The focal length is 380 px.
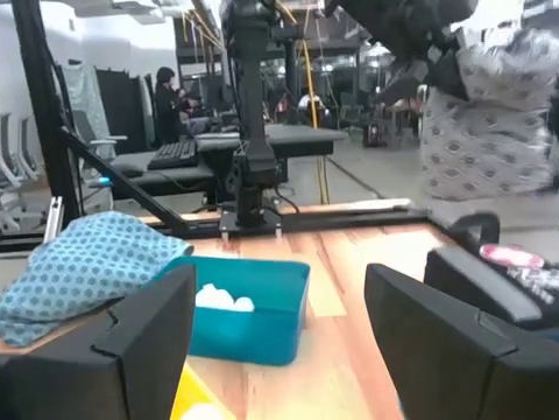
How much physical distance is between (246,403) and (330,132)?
1.017m

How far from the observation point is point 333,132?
1.249 m

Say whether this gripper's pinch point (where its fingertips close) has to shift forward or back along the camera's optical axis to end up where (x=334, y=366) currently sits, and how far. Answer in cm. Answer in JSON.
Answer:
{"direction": "forward", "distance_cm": 28.2}

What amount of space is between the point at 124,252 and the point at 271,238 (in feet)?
1.017

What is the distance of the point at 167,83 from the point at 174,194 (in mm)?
3966

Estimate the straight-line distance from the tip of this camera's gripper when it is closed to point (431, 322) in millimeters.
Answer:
42

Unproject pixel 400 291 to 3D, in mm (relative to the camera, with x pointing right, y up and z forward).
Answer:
(28, -19, 91)

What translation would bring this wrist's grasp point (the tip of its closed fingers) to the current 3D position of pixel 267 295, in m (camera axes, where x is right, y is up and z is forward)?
(-0.019, -0.092, 0.383)

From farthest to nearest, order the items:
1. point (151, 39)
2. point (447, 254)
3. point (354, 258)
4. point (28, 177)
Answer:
1. point (151, 39)
2. point (28, 177)
3. point (354, 258)
4. point (447, 254)

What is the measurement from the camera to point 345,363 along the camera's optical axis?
1.303ft

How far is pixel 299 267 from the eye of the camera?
1.554 feet

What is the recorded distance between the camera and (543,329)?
1.195 ft

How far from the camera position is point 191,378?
29.7 cm

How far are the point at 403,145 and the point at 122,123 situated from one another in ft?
13.825

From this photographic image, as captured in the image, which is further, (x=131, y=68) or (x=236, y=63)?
(x=131, y=68)

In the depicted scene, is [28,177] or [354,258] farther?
[28,177]

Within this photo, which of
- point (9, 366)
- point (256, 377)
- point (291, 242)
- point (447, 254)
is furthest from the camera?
point (291, 242)

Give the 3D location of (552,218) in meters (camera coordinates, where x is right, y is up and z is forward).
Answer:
(2.218, -0.072, 3.218)

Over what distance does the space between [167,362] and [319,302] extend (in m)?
0.452

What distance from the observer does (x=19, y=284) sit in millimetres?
444

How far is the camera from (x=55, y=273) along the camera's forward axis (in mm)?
453

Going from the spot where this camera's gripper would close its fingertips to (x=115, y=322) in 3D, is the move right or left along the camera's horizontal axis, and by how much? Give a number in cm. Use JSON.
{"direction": "left", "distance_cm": 3.2}

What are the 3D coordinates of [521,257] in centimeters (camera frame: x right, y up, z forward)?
(29.1, -5.7, 47.4)

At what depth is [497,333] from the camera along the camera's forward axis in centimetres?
7.0

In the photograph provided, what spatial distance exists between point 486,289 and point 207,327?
0.965ft

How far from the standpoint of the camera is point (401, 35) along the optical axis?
1.489 feet
